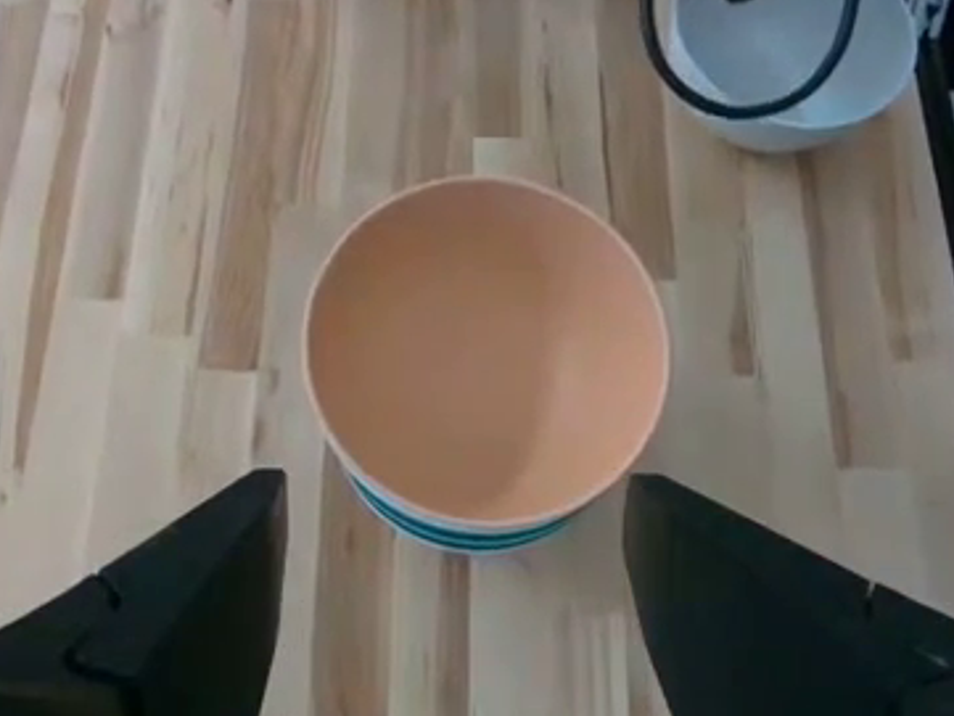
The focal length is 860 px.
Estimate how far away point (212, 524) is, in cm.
8.9
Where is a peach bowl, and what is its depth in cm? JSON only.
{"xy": [484, 318], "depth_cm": 39.1}
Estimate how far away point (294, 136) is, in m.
0.597
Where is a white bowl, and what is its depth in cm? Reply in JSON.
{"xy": [749, 46], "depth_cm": 58.7}
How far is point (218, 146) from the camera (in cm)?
59.3
